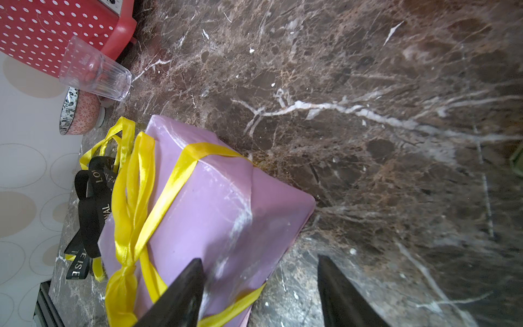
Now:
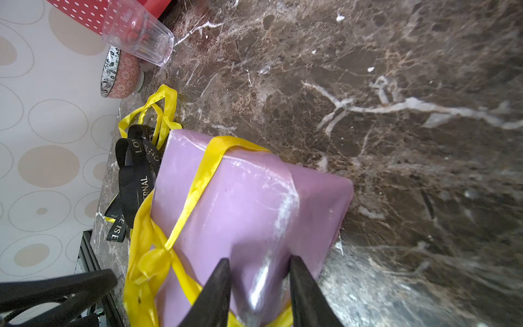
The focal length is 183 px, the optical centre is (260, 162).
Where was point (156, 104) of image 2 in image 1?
[116, 135]
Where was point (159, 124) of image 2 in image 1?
[118, 153]
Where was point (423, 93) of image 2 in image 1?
[304, 97]
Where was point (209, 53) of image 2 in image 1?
[162, 85]
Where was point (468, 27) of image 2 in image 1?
[321, 52]
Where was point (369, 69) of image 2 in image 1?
[272, 85]
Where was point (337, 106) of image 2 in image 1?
[255, 114]
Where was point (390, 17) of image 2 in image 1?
[280, 48]
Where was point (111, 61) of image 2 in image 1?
[70, 101]
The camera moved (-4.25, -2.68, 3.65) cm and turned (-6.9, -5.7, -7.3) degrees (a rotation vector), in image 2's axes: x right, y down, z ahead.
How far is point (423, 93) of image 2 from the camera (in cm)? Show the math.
Same point in image 1: (304, 97)
Lens distortion: small
Without the rotation = (304, 97) rotated by (6.9, 5.7, 7.3) degrees = (337, 76)
Shift in x = 337 − 423 = -86 px
Pixels from centre = 337 − 260 = 77 px
Depth = (focal length × move right − pixels from centre × move ahead) / shift = (183 × (-4.25) − 77 × 3.65) / (-86) = (-777.75 − 281.05) / (-86) = -1058.8 / (-86) = 12.3 cm
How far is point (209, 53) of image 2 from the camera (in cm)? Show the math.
Same point in image 1: (162, 85)
Lens distortion: small, but non-square pixels can throw off triangulation
Estimated depth ≈ 27.3 cm
